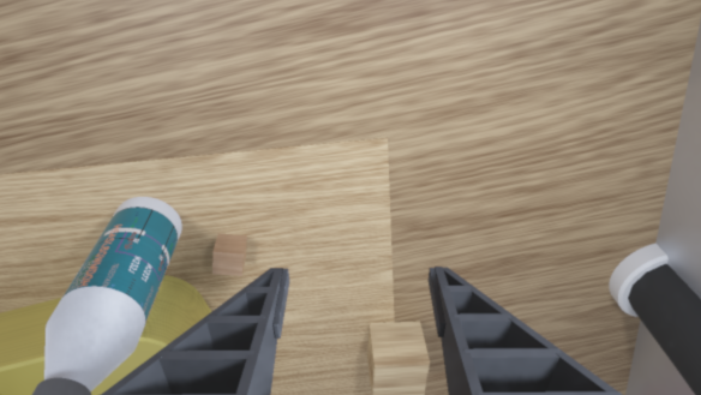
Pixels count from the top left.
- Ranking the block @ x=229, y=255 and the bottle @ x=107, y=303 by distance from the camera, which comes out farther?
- The block.
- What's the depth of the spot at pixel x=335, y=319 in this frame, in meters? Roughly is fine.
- 0.50 m.
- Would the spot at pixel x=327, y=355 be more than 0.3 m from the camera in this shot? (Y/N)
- Y.
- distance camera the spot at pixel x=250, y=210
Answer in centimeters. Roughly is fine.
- 42 cm.
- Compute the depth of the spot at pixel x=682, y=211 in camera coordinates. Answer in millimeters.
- 417 mm.
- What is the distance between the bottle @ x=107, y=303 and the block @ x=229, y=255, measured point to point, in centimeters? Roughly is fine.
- 12 cm.
